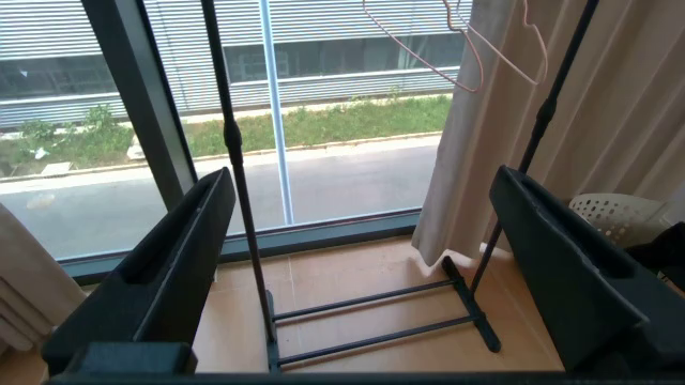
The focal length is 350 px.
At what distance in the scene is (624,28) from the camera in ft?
3.303

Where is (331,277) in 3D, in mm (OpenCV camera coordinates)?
(-33, 346, 1423)

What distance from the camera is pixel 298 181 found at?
1427 millimetres

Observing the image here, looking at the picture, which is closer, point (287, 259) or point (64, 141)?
point (64, 141)

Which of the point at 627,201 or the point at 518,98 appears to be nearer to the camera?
the point at 518,98

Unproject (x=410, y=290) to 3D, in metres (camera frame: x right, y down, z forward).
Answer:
(0.279, 0.385, 1.372)

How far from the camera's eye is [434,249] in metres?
1.381

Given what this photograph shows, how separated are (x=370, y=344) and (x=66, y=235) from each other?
1.228 meters

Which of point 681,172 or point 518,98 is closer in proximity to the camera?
point 518,98

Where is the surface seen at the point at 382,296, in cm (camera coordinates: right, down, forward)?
(16.6, 40.2, 134.5)

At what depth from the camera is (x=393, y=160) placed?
1452 millimetres

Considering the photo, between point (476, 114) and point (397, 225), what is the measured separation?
26.50 inches

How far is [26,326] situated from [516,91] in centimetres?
174.8

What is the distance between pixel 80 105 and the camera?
1046 mm

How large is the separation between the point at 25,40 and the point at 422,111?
47.93 inches

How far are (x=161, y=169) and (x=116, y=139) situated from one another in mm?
218

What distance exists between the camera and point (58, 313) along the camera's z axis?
1194 millimetres

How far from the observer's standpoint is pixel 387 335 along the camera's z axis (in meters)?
1.222

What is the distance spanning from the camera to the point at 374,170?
1.466 meters

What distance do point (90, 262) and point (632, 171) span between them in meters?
2.220

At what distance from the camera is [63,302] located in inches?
46.79
